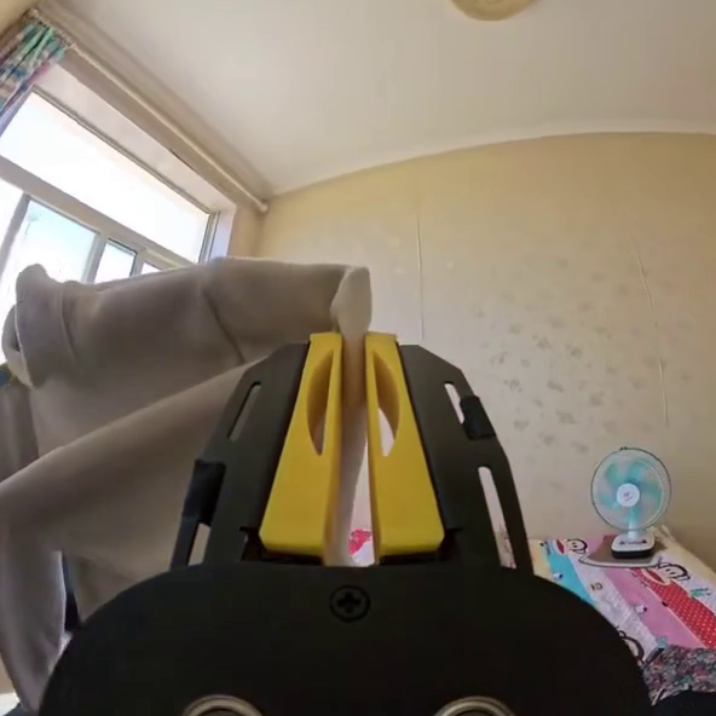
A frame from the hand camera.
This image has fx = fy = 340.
[request] At what distance from the camera does point (156,171) appear, in m?
[reply] 2.10 m.
[request] I'd like the distance from the camera to the fan. Measure in m.
[reply] 1.16 m.
[request] Point (298,137) — depth, in m?
[reply] 2.22 m.
